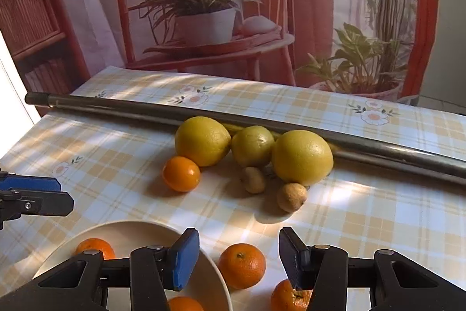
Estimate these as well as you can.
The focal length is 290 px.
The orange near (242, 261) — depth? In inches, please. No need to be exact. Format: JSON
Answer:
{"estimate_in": 8}
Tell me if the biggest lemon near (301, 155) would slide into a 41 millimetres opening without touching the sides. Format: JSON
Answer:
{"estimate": false}
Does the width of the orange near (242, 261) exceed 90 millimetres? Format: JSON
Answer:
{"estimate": false}
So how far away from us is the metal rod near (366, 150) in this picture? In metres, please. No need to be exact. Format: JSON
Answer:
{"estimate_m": 0.29}
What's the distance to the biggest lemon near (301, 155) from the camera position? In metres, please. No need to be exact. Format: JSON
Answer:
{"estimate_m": 0.27}
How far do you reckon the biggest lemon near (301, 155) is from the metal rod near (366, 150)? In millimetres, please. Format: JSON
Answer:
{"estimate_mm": 81}
